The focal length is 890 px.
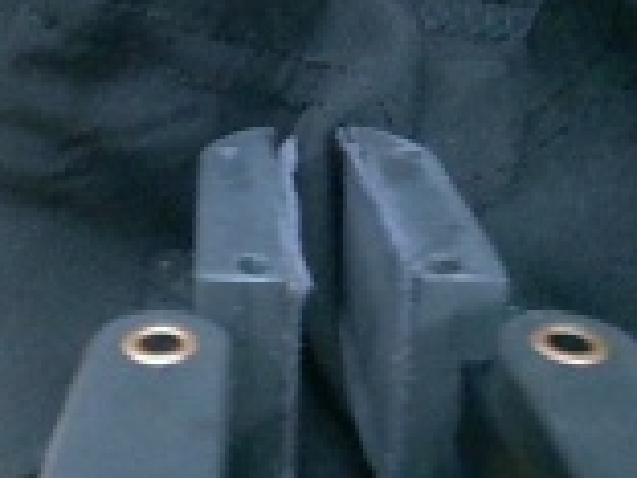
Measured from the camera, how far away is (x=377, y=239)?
8.9cm

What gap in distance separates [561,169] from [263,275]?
0.057m

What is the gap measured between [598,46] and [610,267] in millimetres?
30

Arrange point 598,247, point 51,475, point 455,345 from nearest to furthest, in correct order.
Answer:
point 51,475 → point 455,345 → point 598,247

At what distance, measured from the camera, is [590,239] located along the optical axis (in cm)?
11.7

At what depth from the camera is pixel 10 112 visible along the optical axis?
125 millimetres

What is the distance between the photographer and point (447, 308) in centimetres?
7.9

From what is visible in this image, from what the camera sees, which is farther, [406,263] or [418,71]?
[418,71]

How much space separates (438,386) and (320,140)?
1.75 inches

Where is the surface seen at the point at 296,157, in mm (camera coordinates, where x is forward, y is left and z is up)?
(112, 3, 10)

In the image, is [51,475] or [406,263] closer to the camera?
[51,475]

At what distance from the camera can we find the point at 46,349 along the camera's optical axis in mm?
118

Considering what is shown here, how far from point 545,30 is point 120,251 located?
6.9 cm

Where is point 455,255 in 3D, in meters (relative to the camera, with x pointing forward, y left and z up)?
(0.081, -0.012, -0.001)

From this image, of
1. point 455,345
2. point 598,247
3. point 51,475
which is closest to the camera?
point 51,475

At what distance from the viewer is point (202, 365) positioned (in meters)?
0.070

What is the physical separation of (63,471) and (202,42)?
0.077 metres

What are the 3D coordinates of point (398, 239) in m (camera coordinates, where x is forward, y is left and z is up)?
(0.084, -0.007, 0.000)

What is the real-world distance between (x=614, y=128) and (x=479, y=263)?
0.048 m

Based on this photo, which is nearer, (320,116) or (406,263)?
(406,263)

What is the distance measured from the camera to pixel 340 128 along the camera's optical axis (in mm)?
114

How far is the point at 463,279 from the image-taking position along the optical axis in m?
0.078

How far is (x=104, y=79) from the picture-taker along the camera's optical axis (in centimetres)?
12.4
